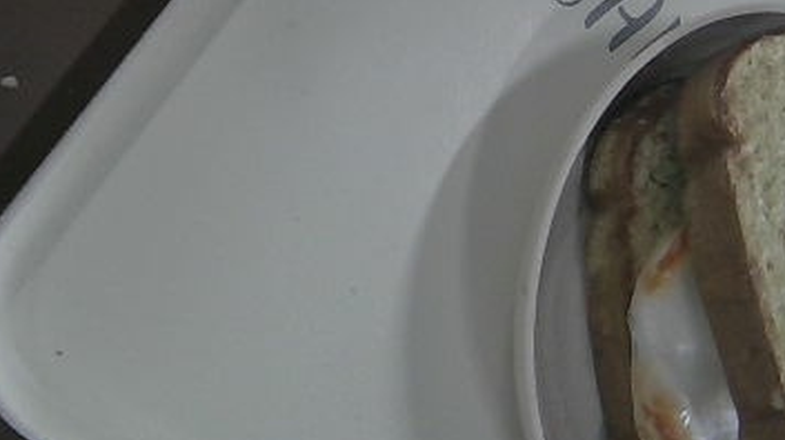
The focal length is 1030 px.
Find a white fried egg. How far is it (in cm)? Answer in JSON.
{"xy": [674, 343], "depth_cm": 28.5}
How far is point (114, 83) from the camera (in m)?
0.248
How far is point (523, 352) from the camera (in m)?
0.298
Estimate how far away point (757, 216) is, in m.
0.270
